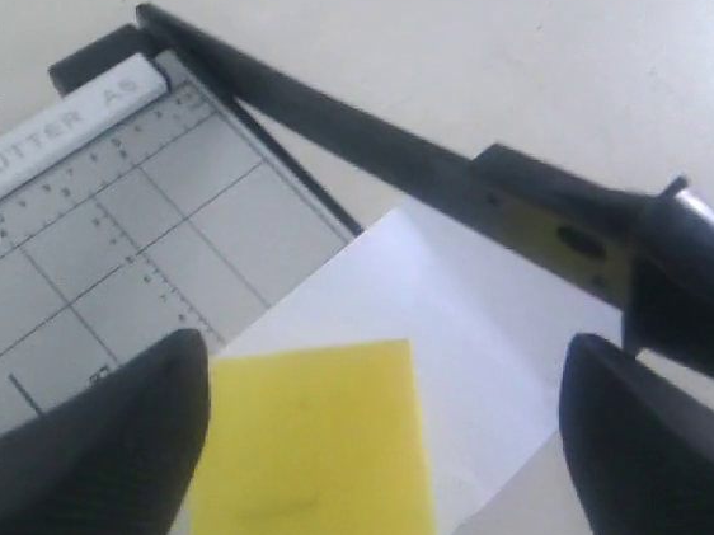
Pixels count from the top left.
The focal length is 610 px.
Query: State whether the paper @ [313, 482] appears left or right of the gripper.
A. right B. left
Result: B. left
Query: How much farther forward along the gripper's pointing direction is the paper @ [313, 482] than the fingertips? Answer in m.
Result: 0.020 m
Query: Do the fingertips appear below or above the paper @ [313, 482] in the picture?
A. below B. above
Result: B. above
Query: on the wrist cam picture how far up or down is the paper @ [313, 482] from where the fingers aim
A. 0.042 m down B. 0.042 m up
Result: A. 0.042 m down
